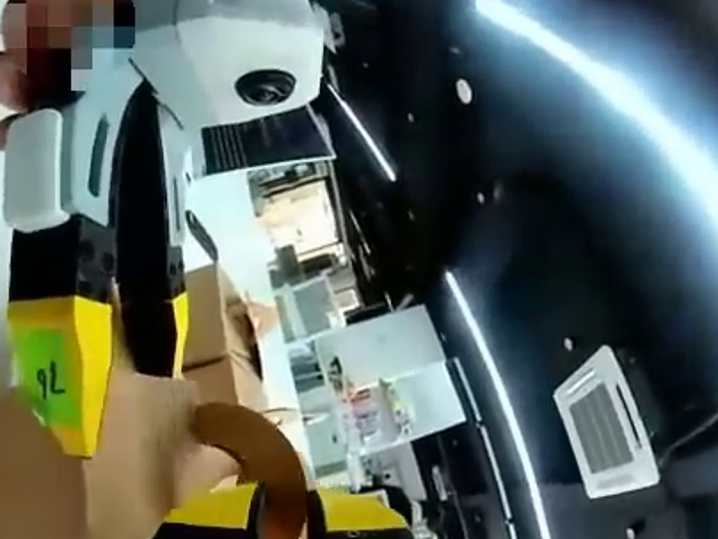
### Find the depth of the surface at (304, 287).
292.3 cm

### Tell me the distance from the camera to the surface at (20, 345).
6.8 cm

### Can you tell how far the surface at (130, 504) is from the camera?
8.8 cm

### Checking: how far is the surface at (157, 442) from my camera right now?
11.8 cm

### Taking depth into account, what's the distance between the surface at (20, 345) and the surface at (304, 287)?
287.7 cm

### Is the separation between the surface at (173, 390) and the camera under 6 cm? Answer yes or no.
No

### Depth to the surface at (567, 397), please.
236.4 cm

